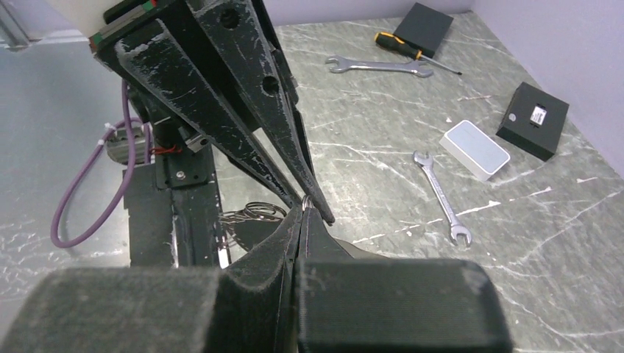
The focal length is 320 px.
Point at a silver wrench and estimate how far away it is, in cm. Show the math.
Pixel: (423, 161)
Edges: (419, 153), (459, 234)
Span in pixels = √((459 − 419)² + (234 − 153)²) = 90 px
Physical span ≈ 14.9 cm
Distance = focal length × physical span / span in pixels = 320 × 14.9 / 90 = 53.0 cm
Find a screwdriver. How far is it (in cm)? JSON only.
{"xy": [386, 40], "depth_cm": 67.6}
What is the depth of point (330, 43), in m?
0.682
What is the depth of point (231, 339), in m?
0.039
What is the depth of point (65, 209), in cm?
42.6
